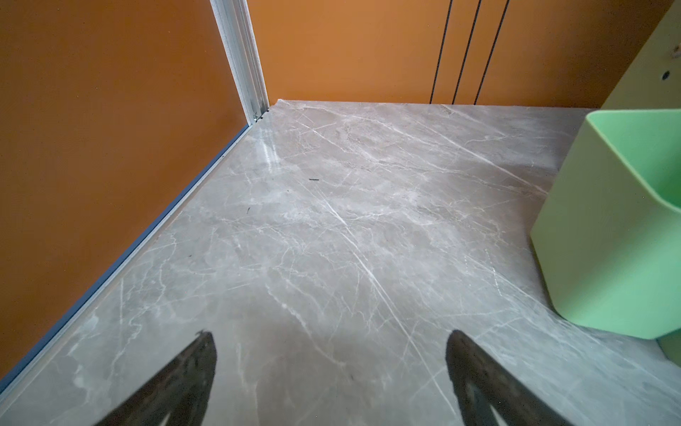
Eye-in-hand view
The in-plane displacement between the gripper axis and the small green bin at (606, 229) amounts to 140mm right and 24mm up.
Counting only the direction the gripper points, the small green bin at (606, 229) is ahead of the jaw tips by 42mm.
